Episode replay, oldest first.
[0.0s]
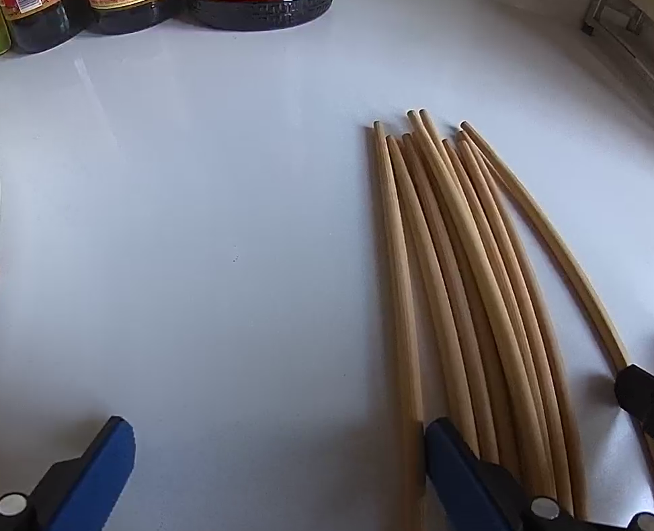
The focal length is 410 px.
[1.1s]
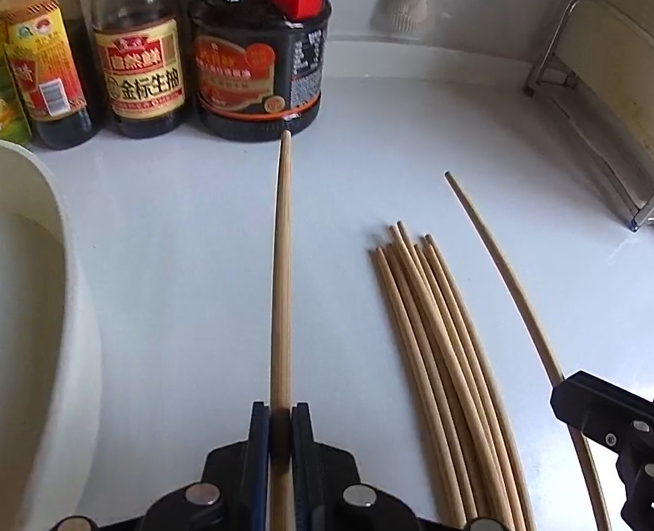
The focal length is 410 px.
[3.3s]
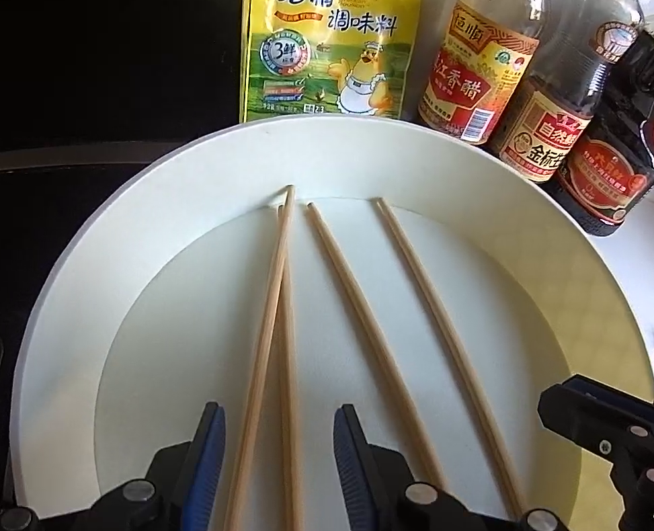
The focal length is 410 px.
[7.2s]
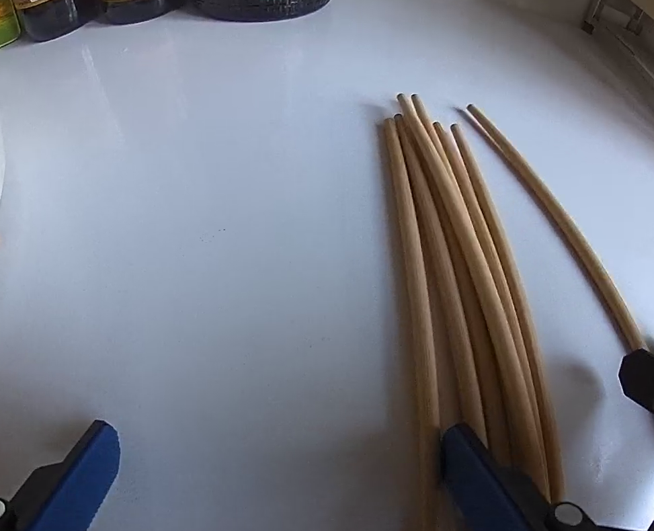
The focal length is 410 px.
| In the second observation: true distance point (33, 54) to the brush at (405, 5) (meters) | 0.310 |
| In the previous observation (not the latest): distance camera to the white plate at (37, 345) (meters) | 0.117 |
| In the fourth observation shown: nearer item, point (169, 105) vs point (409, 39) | point (169, 105) |
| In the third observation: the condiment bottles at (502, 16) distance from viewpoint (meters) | 0.220 |
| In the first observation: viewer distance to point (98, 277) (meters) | 0.135 |
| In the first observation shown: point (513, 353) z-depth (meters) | 0.123 |
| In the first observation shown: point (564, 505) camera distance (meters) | 0.103 |
